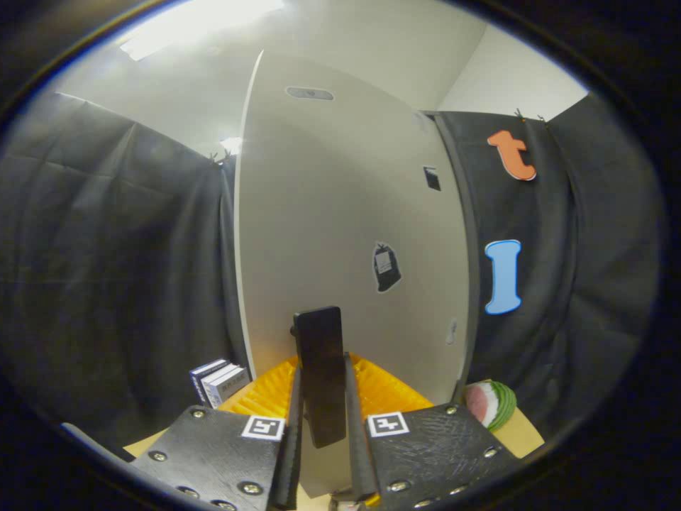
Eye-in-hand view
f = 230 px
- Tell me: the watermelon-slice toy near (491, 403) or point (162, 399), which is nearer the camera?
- The watermelon-slice toy near (491, 403)
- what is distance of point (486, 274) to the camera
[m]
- Approximately 0.693 m
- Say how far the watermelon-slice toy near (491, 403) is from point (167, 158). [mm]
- Approximately 1477 mm
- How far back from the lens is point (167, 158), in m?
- Approximately 0.678 m
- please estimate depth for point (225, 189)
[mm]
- Approximately 1022 mm
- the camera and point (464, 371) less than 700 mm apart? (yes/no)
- Yes
